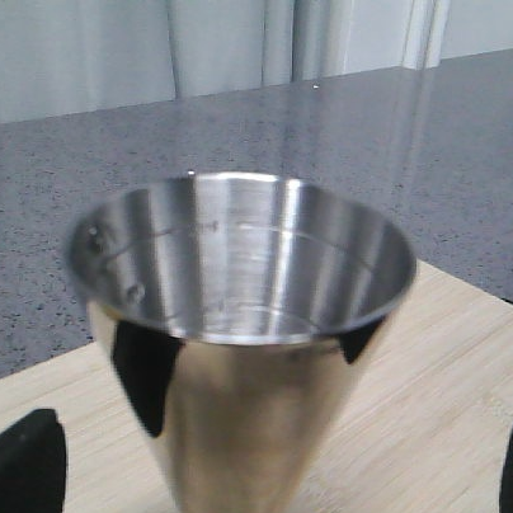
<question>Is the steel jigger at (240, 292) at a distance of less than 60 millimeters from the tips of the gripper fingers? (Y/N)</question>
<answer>Y</answer>
